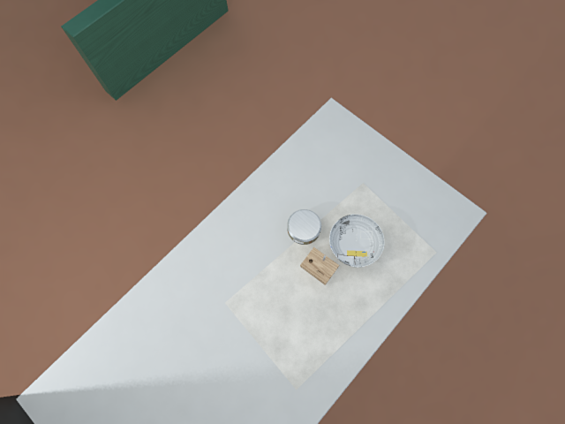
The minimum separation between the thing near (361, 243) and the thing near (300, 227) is 2.3 centimeters.
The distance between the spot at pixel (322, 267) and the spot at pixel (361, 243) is 12.1 centimeters.
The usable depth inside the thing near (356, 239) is 3.2 centimeters.
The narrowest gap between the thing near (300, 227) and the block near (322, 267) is 1.5 centimeters.
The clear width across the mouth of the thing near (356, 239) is 13.0 centimeters.
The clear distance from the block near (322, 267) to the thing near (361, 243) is 0.9 centimeters.
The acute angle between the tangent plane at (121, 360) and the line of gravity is 90 deg.
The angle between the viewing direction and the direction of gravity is 20 deg.
